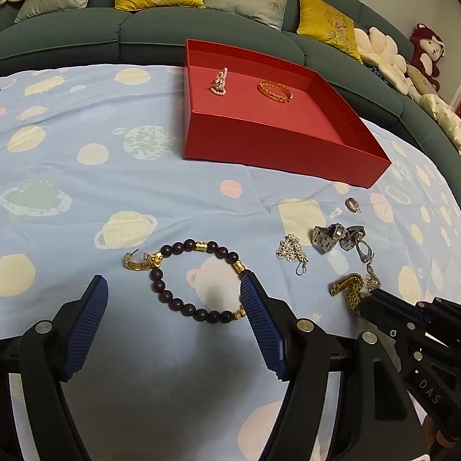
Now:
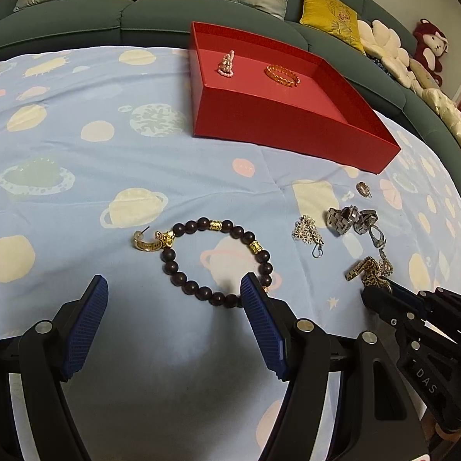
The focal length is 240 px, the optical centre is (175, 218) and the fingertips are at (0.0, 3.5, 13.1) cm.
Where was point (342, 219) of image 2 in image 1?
[326, 238]
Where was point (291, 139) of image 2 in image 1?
[280, 159]
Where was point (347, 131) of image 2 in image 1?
[337, 149]
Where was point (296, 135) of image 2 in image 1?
[284, 154]
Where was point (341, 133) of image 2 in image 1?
[330, 151]
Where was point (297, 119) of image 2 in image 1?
[285, 140]
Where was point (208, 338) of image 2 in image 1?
[191, 350]
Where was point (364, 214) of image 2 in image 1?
[350, 231]
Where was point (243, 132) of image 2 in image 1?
[231, 153]
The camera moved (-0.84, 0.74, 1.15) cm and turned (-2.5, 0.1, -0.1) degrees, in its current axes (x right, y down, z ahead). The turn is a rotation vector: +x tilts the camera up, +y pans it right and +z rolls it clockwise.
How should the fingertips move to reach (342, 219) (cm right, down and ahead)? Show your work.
In image 1: (326, 238)
Lens distortion: too large to triangulate
Depth by eye ≈ 15.1 cm
Right of the camera ≈ 12.7 cm
Down from the camera ≈ 0.1 cm
From the fingertips = (right, down, depth) - fingertips = (12.7, 0.1, 15.1) - (0.0, 3.5, 13.1) = (12.7, -3.4, 2.0) cm
If I closed now, would that point be between the fingertips? no
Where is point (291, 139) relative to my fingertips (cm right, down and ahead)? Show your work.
In image 1: (280, 159)
Lens distortion: too large to triangulate
Depth by eye ≈ 18.7 cm
Right of the camera ≈ 10.4 cm
Down from the camera ≈ -7.0 cm
From the fingertips = (right, down, depth) - fingertips = (10.4, -7.0, 18.7) - (0.0, 3.5, 13.1) = (10.4, -10.5, 5.6) cm
If I closed now, would that point be between the fingertips? no
